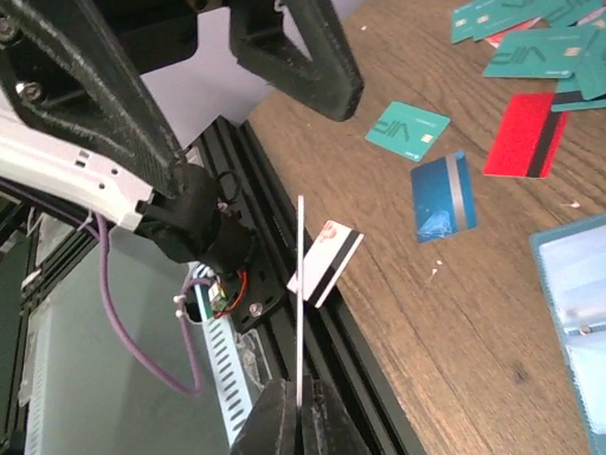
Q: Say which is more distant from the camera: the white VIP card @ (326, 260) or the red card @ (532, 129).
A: The white VIP card
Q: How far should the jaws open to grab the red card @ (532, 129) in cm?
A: 5.2 centimeters
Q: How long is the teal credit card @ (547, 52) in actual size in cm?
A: 7.8 centimeters
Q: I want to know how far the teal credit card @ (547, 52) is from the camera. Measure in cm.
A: 41.5 centimeters
